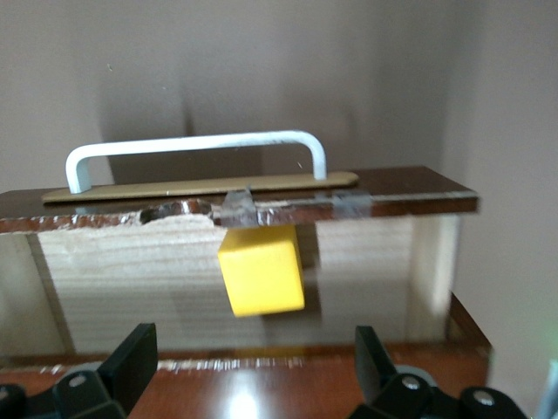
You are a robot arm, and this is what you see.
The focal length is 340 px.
### If the camera image is displayed rotated a half-turn, which side, left or right, would the white handle be on relative to the yellow block @ (258, 257)?
a) right
b) left
a

### Suppose the white handle is slid to the right in the camera's view while the gripper stays still. Relative to the gripper, is the white handle moving toward it or away from it?
a) away from it
b) toward it
b

### Which is nearer to bumping into the bottom border of the picture: the yellow block @ (258, 257) or the white handle?
a) the white handle
b) the yellow block
b

